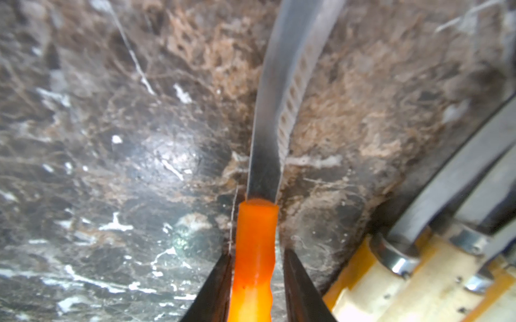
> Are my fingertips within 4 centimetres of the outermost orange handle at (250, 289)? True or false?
true
